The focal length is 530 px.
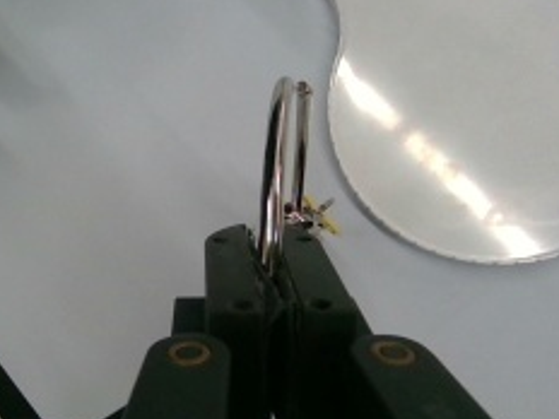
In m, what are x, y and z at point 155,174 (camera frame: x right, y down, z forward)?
(-0.076, -0.021, 0.316)

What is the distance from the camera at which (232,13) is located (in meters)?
0.32

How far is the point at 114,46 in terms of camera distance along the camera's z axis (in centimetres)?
32.3

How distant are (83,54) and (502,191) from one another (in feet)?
0.84

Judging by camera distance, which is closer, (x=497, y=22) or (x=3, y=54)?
(x=497, y=22)

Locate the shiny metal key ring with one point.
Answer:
(280, 167)

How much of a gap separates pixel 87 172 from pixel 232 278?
0.26 metres

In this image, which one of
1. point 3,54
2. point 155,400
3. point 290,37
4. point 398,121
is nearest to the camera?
point 155,400

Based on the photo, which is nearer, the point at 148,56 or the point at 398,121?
the point at 398,121

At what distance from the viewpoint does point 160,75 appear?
0.32m

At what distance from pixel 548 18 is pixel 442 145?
0.08m

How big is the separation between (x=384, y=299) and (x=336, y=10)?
0.532ft

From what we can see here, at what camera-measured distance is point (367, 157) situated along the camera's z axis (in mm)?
290

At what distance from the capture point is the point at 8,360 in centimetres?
32.2

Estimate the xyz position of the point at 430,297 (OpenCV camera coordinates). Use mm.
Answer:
(81, 48, 295)

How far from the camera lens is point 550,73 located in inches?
11.30

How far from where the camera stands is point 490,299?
0.29m

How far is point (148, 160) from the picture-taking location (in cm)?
31.7
